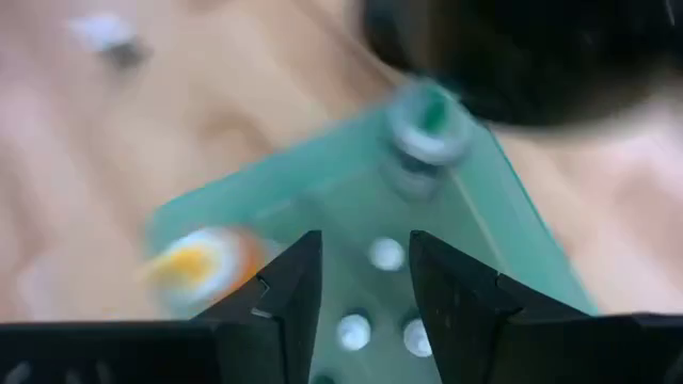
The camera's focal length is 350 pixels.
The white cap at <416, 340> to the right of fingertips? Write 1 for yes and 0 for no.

1

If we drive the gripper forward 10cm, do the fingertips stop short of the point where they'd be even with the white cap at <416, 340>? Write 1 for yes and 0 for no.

0

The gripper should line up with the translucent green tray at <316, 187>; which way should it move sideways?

Left

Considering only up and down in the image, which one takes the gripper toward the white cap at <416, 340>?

Down

